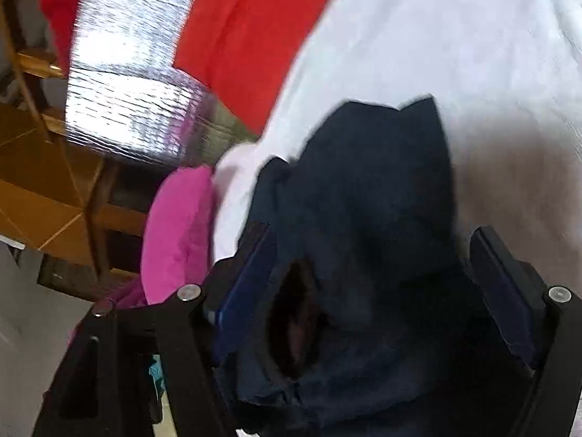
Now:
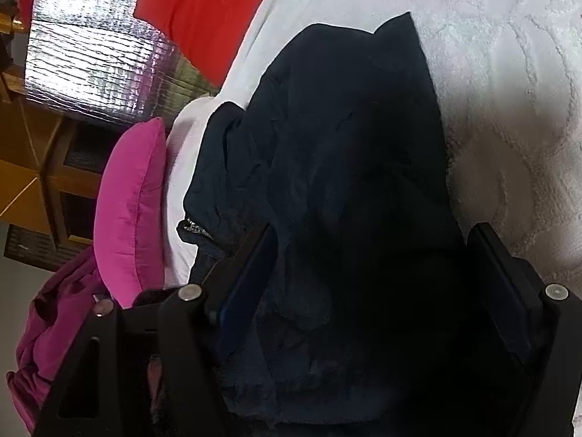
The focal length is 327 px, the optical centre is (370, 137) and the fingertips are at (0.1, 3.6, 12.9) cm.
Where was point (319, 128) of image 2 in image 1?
[354, 182]
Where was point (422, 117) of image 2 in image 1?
[437, 181]
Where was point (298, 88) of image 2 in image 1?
[339, 154]
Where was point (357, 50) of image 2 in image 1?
[387, 125]
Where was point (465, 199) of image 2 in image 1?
[466, 243]
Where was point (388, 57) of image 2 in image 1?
[414, 133]
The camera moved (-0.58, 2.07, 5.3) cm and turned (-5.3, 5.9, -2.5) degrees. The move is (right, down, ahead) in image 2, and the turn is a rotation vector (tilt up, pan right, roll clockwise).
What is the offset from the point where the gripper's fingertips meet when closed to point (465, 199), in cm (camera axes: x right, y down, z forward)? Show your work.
Same point in image 1: (466, 243)
Lens distortion: too large to triangulate
Depth ~ 14.1 cm
Right of the camera ~ 4.3 cm
Down from the camera ~ 2.8 cm
From the fingertips = (right, down, depth) - fingertips = (4.3, 2.8, 14.1) - (0.1, 3.6, 12.9) = (4.2, -0.8, 1.2) cm
Would the fingertips close on that exact spot? maybe
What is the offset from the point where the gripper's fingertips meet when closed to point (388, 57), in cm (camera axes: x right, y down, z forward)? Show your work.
Same point in image 1: (414, 133)
Lens distortion: small
Without the rotation = (414, 133) rotated by (5.3, -5.9, 2.5) degrees = (381, 104)
Disparity in y = 104 - 57 = 47 px
Pixels from centre = 104 - 137 = -33 px
Depth = (focal length * move down - pixels from centre * move ahead) / disparity = (327 * 2.07 - (-33) * 5.3) / 47 = (676.89 - (-174.9)) / 47 = 851.79 / 47 = 18.1 cm
Right of the camera = (x - centre x) * depth / focal length = (388 - 370) * 18.1 / 327 = 1.0 cm
Down from the camera = (y - centre y) * depth / focal length = (57 - 137) * 18.1 / 327 = -4.4 cm
From the fingertips = (right, down, depth) - fingertips = (1.0, -4.4, 18.1) - (0.1, 3.6, 12.9) = (0.9, -8.0, 5.2) cm
Would the fingertips close on that exact spot? no
